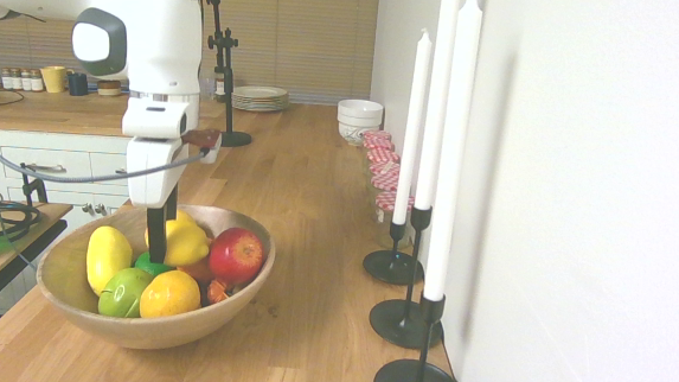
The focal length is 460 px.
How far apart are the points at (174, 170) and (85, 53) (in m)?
0.178
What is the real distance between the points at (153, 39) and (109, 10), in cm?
8.1
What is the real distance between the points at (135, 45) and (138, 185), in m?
0.165
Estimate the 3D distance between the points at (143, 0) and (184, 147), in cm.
20.7
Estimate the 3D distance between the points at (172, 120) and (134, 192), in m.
0.091
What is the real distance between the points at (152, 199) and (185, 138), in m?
0.105
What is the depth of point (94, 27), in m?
0.550
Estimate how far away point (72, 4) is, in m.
0.702
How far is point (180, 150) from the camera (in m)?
0.628
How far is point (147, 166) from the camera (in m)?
0.511
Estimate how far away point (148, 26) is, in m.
0.529
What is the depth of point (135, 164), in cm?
51.0
